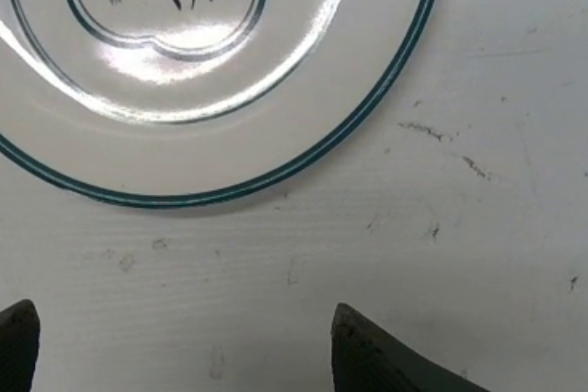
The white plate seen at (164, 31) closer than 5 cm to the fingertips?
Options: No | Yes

No

